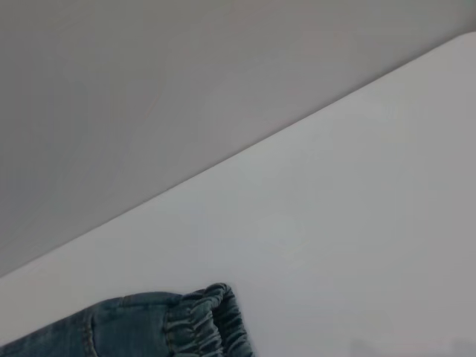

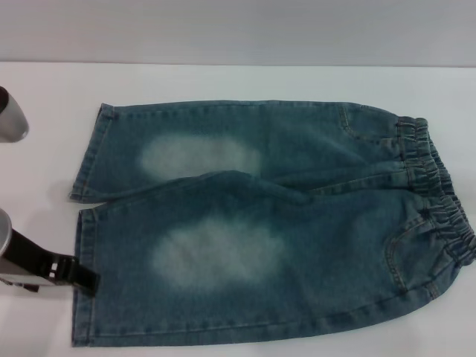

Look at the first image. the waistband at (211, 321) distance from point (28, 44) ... 219 millimeters
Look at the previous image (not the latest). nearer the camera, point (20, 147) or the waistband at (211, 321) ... the waistband at (211, 321)
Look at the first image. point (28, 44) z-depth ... 295 millimeters
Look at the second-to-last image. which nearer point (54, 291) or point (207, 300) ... point (207, 300)
